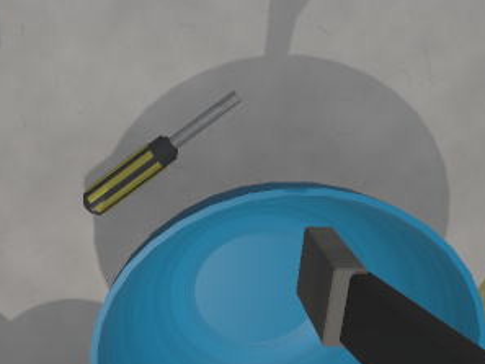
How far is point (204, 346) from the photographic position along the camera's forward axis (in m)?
0.274

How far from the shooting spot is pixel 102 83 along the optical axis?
21.0 centimetres

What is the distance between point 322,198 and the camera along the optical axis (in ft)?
0.741

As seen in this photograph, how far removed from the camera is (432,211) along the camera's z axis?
27.2 centimetres

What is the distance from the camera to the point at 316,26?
0.220 meters

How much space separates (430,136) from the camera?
0.254 metres

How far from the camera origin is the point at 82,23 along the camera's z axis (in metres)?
0.197

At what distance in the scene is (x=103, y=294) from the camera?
25.6 cm
